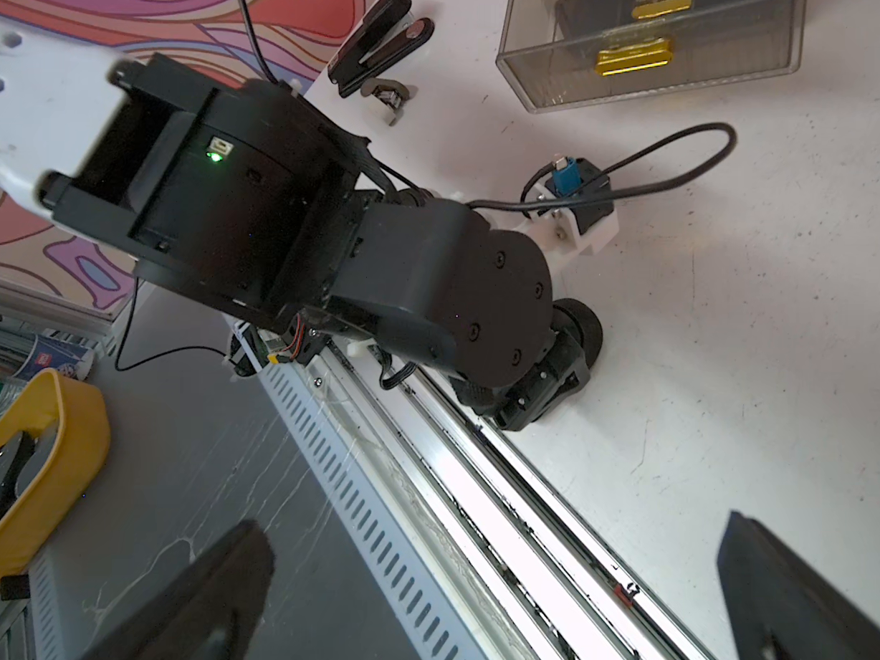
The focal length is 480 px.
Measured along the approach axis, the fingertips are short of the gold handle at (x=650, y=53) by 28.2cm.
To center the gold handle at (x=650, y=53) on the tool axis, the gripper moves 9.6cm right and 6.6cm up.
